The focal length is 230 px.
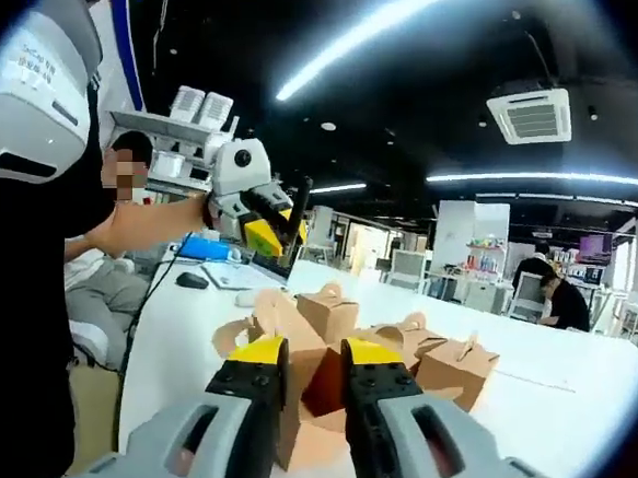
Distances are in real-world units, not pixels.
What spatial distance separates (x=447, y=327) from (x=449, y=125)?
2.775 m

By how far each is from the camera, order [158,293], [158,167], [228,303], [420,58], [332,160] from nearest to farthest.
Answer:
[158,293]
[228,303]
[420,58]
[158,167]
[332,160]

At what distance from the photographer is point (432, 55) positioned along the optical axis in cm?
139.3

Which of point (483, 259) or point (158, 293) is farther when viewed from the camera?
point (483, 259)

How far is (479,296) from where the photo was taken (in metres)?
2.410

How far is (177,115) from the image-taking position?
176.8 cm

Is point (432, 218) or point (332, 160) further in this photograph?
point (432, 218)

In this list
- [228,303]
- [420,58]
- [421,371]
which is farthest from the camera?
[420,58]

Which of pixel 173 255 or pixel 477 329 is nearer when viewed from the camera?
pixel 477 329

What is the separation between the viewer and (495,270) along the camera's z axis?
2.852 m

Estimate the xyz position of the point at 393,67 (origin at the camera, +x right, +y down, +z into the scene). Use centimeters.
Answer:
(75.4, -170.0, 174.1)

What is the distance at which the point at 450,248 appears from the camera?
4371 millimetres

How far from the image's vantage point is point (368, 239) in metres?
5.336

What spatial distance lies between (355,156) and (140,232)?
4190 millimetres

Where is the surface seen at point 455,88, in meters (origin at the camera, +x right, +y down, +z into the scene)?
(1.423, -1.535, 1.684)

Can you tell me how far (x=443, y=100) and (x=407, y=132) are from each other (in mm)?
936

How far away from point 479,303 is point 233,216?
318.0 cm

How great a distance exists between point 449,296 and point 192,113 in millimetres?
4995

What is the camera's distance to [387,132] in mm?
3034

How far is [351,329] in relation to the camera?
0.479 meters

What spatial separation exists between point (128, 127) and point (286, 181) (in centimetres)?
398.7

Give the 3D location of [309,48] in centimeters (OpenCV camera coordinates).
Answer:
(-8.7, -187.7, 170.6)

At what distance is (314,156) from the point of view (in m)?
4.426
